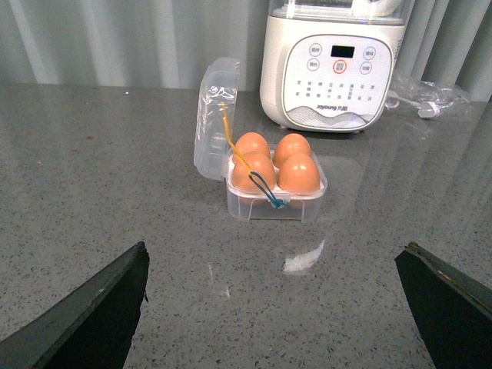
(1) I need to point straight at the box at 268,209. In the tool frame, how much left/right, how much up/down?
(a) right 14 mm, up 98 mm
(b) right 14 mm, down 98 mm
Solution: (b)
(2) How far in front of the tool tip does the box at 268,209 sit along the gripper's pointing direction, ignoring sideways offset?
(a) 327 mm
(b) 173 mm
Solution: (b)
